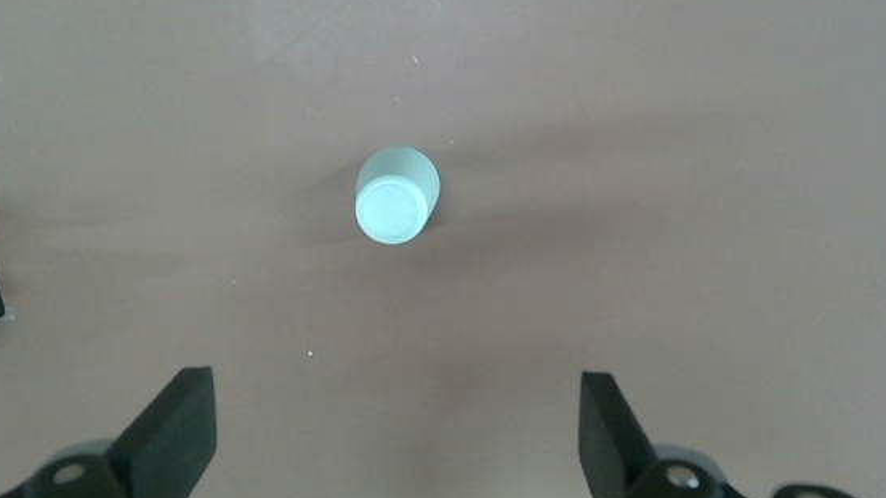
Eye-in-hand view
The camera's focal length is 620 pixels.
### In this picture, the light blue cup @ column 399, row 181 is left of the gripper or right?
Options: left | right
left

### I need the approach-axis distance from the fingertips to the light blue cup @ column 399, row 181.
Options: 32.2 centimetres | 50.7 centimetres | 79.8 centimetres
32.2 centimetres

